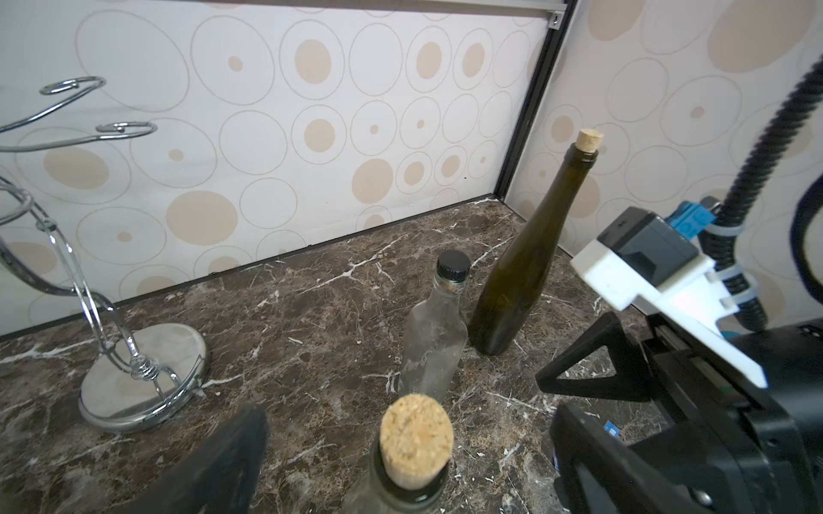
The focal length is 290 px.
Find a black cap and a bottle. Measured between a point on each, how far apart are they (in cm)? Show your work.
Black cap: pixel (452, 261), depth ≈ 24.5 cm
Bottle: pixel (435, 336), depth ≈ 28.4 cm
Difference in the image plane ≈ 7.1 cm
Depth difference = 28.4 - 24.5 = 3.9 cm
Total distance = √(difference in the image plane² + depth difference²) = √(7.1² + 3.9²) = 8.1 cm
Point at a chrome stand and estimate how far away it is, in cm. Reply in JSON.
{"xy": [135, 389], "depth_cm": 37.9}
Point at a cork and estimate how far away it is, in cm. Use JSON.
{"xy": [590, 138], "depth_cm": 27.9}
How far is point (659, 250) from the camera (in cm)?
14.1
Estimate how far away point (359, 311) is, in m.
0.53
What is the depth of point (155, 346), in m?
0.42
